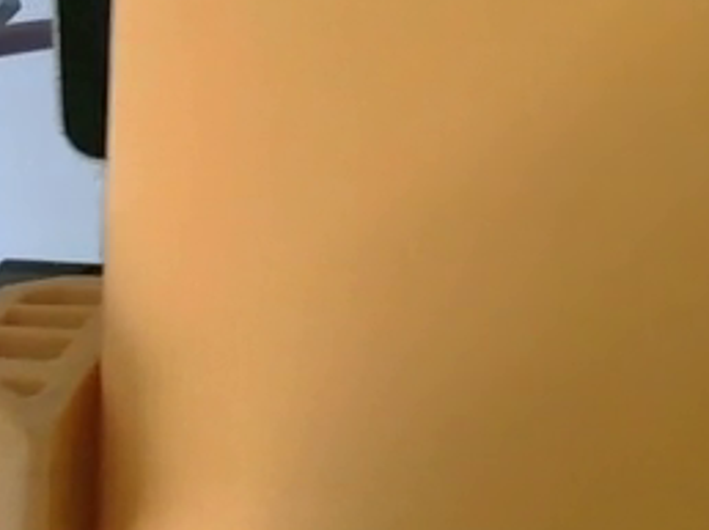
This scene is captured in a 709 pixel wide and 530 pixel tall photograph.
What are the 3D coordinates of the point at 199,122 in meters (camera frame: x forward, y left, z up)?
(0.079, 0.011, 0.010)

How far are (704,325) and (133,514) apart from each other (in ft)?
0.16

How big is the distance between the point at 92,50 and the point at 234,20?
11.5 centimetres

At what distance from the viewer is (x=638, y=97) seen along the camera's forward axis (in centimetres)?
6.6

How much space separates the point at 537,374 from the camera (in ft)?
0.23

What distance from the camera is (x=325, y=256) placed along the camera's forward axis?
7.6cm

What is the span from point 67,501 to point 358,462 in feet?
0.16

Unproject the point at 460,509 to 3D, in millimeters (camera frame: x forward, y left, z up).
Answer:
(74, -7, -17)

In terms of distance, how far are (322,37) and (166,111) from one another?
0.01m

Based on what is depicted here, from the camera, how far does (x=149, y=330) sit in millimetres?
84

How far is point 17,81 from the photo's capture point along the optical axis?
0.69 m

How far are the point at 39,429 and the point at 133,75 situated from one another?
4.9 cm

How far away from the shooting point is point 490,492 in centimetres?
7.3

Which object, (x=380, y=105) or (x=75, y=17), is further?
(x=75, y=17)

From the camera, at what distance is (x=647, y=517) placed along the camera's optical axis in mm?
69

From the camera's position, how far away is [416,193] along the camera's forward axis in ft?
0.24

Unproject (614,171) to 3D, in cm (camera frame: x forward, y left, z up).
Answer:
(6.7, -1.6, 0.6)

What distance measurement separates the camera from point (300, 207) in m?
0.08

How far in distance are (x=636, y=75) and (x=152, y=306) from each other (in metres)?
0.04
